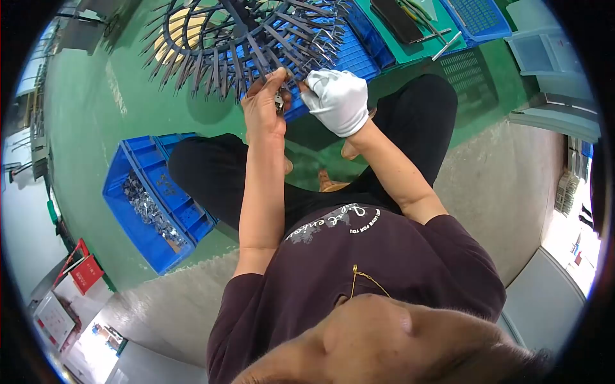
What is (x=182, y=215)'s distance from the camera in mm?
510

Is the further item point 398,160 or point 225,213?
point 225,213

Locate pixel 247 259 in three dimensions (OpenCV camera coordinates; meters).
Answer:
(-0.096, 0.120, 0.306)

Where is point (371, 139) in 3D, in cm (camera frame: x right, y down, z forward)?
(11.2, -8.2, 31.0)

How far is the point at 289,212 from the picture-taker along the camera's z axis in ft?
1.418

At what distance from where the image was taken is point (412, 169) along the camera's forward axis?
0.324 metres

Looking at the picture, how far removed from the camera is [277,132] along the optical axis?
0.932ft

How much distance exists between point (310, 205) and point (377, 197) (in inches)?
5.83

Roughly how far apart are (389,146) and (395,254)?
0.193 meters

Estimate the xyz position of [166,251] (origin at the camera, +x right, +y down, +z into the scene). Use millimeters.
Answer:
(-552, 251, 618)

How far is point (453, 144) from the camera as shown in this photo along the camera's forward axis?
758mm

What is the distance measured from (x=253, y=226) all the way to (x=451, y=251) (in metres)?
0.306

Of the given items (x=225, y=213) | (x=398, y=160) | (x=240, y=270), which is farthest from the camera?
(x=225, y=213)

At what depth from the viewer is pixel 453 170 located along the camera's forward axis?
2.575 ft

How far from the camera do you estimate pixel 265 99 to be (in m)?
0.256

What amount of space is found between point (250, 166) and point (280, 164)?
0.151ft

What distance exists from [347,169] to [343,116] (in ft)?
1.816

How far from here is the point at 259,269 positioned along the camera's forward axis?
10.68 inches

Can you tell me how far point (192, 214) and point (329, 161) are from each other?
560mm

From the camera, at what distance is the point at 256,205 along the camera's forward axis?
1.053 feet

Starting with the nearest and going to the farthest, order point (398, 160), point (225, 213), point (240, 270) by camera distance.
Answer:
point (240, 270), point (398, 160), point (225, 213)
